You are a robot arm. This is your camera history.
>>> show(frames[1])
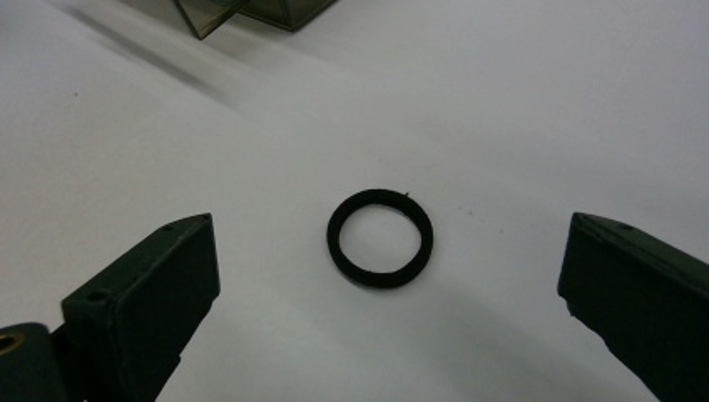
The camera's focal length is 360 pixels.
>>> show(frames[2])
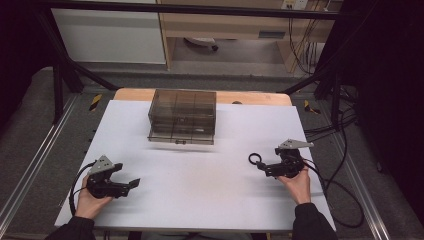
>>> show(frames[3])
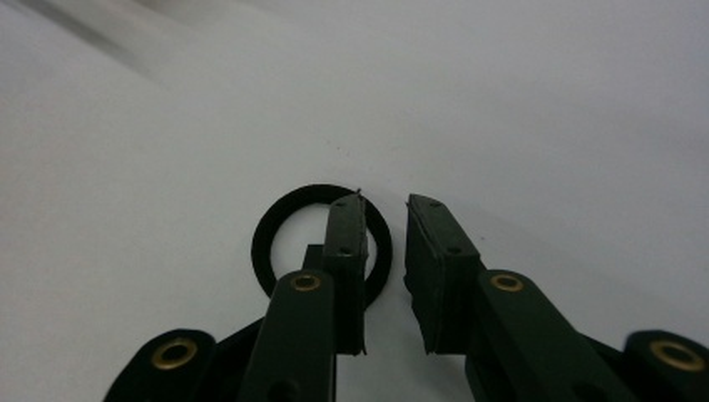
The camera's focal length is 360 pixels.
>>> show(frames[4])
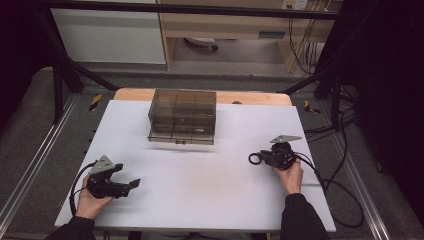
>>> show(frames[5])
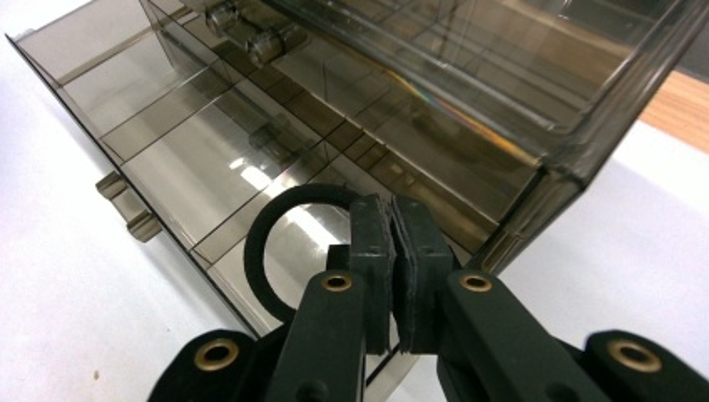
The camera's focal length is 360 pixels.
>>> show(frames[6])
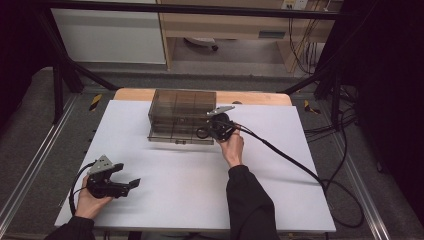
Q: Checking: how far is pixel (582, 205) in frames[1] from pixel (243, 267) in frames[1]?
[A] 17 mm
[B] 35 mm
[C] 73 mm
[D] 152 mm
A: [D]
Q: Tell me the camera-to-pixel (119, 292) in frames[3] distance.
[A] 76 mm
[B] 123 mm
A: [B]
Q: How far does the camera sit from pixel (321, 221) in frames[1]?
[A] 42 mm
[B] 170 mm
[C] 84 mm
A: [B]
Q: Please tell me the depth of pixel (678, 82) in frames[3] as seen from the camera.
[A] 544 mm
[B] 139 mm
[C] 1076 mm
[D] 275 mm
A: [B]
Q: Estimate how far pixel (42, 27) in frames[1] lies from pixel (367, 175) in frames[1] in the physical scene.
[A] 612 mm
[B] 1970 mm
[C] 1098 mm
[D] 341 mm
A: [D]
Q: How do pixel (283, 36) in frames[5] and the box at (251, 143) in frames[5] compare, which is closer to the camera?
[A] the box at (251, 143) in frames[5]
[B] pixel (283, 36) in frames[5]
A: [B]
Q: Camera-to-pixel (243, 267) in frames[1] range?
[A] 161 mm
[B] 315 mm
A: [A]
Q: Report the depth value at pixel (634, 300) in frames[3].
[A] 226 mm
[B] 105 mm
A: [B]
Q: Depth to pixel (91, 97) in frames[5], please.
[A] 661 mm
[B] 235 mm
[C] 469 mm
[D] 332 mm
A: [B]
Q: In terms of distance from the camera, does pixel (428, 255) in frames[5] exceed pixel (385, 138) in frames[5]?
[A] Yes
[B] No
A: [B]
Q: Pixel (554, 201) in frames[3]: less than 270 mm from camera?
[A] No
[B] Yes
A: [B]
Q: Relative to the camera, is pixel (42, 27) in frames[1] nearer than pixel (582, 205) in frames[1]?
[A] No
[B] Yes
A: [A]
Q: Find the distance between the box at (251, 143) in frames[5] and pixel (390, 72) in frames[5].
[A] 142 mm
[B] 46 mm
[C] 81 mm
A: [A]
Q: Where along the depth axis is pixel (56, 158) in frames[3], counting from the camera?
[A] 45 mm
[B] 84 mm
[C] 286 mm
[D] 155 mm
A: [D]
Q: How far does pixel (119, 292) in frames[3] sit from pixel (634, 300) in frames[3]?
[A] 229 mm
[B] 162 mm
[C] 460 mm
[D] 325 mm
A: [B]
